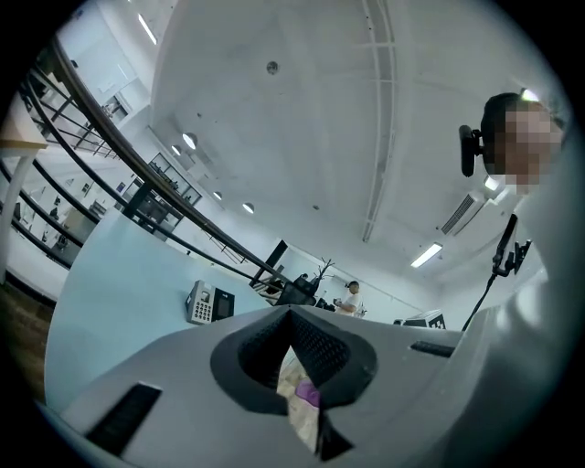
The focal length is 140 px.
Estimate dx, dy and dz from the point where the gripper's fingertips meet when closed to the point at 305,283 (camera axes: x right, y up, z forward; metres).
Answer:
(0.197, -0.708, 1.861)

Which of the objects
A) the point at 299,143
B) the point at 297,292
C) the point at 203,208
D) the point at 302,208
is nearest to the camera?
the point at 297,292

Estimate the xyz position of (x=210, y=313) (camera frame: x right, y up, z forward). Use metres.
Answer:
(-0.236, -0.237, 0.334)

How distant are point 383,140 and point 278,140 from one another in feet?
7.18

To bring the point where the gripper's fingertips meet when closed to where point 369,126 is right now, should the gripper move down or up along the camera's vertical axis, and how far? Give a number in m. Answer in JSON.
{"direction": "up", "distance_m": 1.700}

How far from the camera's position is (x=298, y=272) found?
5.07 metres

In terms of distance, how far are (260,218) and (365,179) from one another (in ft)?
12.54

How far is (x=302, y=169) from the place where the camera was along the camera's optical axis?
3197 mm

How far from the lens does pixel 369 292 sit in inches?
134.39

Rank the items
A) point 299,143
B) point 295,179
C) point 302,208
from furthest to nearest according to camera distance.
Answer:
1. point 302,208
2. point 295,179
3. point 299,143

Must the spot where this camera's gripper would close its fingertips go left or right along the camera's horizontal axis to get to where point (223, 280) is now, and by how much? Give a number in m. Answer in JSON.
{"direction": "left", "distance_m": 0.475}

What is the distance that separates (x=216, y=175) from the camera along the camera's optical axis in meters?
5.24

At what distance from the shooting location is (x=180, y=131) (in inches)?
141.02

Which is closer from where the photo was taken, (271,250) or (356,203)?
(356,203)

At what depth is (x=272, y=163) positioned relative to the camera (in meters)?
3.48

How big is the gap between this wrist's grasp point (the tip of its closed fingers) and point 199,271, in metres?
0.80

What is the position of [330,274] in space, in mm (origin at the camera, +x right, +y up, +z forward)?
(1256, -1377, 4315)

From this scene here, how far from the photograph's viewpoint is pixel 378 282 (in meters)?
3.36

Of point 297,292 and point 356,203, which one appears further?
point 356,203

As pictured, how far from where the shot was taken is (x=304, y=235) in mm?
4461

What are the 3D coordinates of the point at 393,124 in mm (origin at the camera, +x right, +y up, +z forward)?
(1285, 1369, 1241)

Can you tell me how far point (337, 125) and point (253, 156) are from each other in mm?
2517

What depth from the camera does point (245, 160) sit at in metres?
3.87

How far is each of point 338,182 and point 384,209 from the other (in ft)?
3.87

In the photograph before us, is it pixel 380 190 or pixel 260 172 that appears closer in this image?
pixel 380 190

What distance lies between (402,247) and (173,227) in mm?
8684

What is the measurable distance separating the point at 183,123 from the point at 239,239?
15.650ft
